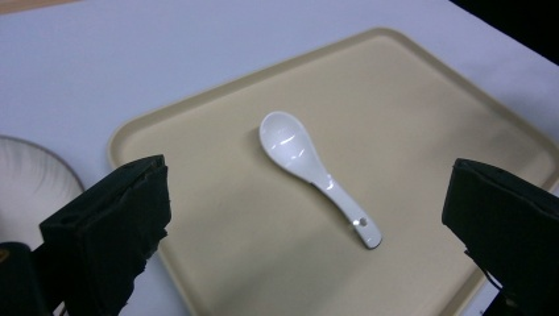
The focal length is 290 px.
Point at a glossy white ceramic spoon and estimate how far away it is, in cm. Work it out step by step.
Pixel: (286, 141)
Opposite edges: (265, 117), (376, 246)
Size in pixels = √((376 - 265)² + (246 - 117)²) = 170 px
Real size ≈ 13.8 cm
Distance from the camera = focal length × real size / size in pixels = 290 × 13.8 / 170 = 23.5 cm
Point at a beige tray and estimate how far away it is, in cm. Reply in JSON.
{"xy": [264, 254], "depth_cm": 20.6}
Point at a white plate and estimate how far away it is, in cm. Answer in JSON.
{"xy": [41, 186], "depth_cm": 19.6}
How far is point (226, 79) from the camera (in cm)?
30.3
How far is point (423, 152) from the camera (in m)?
0.285
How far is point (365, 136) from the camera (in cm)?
28.5
